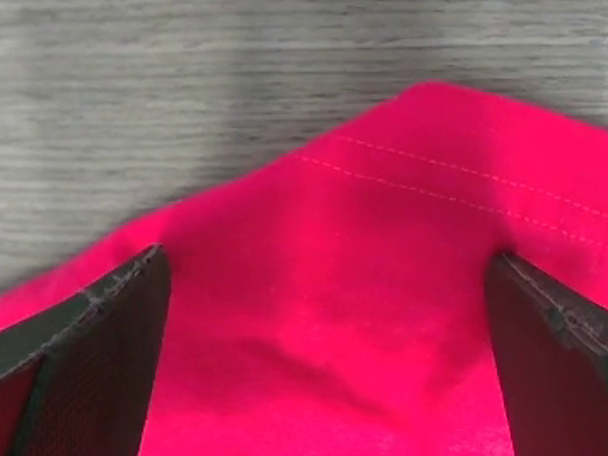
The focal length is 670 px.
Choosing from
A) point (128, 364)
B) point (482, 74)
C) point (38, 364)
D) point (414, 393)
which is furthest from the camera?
point (414, 393)

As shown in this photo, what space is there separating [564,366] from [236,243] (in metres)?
0.081

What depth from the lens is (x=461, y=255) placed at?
0.490 feet

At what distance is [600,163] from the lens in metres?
0.140

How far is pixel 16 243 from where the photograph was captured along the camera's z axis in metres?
0.168

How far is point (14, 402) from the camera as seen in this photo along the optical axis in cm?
7.9

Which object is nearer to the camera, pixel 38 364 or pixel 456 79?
pixel 38 364

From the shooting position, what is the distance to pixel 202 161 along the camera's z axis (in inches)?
6.10

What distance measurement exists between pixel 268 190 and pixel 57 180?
0.168 feet

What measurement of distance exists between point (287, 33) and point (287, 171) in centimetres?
3.0

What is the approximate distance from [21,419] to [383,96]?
0.313 feet

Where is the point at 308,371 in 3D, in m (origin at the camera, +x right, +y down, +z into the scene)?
(0.001, 0.034, 0.163)

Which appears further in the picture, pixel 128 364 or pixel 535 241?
pixel 535 241

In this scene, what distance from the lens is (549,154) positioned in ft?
0.459

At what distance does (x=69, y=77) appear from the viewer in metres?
0.153

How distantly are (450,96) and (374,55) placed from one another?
1.8cm

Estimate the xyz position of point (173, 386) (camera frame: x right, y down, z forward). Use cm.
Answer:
(-3.1, 3.8, 16.8)

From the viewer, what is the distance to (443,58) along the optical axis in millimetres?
140

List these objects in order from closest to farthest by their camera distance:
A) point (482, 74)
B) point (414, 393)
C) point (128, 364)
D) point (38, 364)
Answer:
1. point (38, 364)
2. point (128, 364)
3. point (482, 74)
4. point (414, 393)

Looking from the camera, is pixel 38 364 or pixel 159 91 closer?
pixel 38 364

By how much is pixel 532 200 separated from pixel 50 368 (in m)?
0.101

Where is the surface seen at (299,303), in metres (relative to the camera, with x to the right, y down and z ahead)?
(-0.001, 0.017, 0.157)

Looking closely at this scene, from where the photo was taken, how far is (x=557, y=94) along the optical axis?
139mm
